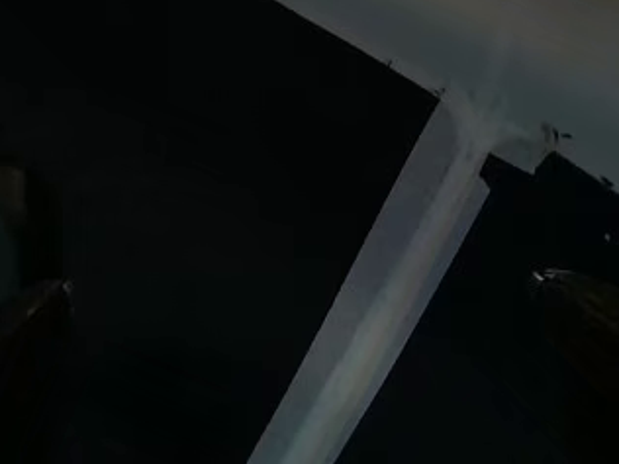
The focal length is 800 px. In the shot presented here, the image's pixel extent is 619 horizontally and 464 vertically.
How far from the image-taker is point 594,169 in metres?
0.679

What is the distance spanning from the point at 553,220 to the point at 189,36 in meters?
0.330

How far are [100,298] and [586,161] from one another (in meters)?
0.406

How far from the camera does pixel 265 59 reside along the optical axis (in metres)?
0.609

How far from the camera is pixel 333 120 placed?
626mm

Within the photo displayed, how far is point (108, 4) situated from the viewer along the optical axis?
578 mm

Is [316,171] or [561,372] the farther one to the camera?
[316,171]

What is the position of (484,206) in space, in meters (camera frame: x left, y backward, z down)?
(-0.140, -0.659, -0.021)

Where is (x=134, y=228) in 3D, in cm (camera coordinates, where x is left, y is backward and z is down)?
(13.2, -59.6, -0.3)

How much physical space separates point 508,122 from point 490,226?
85 mm

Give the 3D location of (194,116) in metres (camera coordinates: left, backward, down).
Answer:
(0.087, -0.603, -0.088)

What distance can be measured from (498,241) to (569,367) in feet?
1.899

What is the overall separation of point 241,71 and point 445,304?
9.71 inches

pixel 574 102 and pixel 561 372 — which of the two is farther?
pixel 574 102

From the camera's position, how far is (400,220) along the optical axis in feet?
2.113

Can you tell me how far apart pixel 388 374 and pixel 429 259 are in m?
0.097

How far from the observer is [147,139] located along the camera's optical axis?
596mm

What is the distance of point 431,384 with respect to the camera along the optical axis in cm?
66.3

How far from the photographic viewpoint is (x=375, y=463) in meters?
0.658

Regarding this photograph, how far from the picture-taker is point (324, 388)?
64.3 cm
